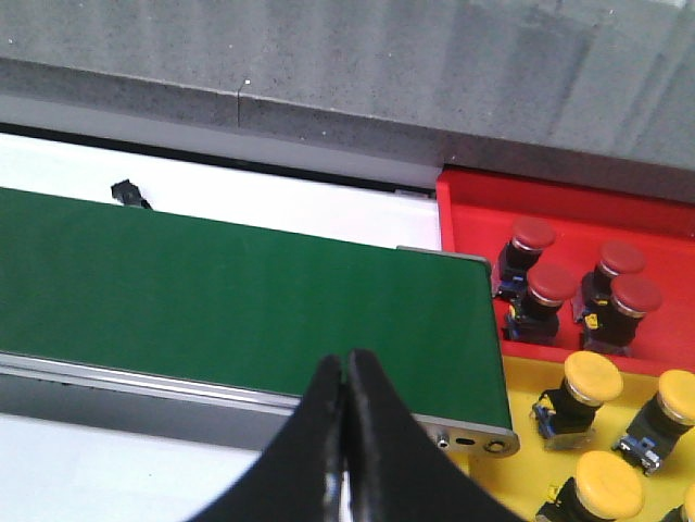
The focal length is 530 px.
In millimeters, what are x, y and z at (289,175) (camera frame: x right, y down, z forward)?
(-63, -84, 619)

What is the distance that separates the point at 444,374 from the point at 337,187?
0.313 m

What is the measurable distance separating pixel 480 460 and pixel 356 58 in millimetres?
466

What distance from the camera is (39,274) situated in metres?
0.370

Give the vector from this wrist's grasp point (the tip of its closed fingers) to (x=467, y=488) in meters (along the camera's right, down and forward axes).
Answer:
(0.012, -0.002, -0.050)

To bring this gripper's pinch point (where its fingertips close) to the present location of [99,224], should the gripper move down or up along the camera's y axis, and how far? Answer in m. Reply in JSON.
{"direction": "up", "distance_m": 0.050}

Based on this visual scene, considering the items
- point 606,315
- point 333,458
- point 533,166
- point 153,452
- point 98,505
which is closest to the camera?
point 333,458

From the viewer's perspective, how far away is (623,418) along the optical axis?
42.2 centimetres

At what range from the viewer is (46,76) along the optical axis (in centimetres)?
54.6

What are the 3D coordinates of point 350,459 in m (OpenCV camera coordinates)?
(0.001, 0.036, 0.092)

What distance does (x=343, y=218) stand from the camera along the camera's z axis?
1.876 feet

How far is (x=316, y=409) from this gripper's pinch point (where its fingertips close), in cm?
3.0

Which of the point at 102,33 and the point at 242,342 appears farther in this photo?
the point at 102,33

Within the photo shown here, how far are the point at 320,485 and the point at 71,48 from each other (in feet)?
2.035

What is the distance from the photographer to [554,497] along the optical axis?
1.090 ft

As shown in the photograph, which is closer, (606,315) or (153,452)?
(153,452)

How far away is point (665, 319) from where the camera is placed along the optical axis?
0.510 meters

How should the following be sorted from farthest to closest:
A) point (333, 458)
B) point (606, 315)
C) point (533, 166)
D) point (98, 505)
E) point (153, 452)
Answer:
point (533, 166), point (606, 315), point (153, 452), point (98, 505), point (333, 458)

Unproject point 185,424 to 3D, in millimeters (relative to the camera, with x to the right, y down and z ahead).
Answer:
(-105, 116, 355)

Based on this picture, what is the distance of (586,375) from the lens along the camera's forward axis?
35.3cm

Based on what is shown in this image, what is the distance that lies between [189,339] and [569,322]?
1.108ft

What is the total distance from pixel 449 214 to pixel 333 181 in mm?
146

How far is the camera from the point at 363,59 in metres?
0.642

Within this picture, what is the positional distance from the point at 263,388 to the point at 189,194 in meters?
0.305

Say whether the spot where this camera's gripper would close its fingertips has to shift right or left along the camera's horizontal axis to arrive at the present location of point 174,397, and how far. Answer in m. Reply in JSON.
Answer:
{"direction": "left", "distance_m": 0.107}

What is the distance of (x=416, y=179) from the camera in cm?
60.9

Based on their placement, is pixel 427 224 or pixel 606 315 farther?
pixel 427 224
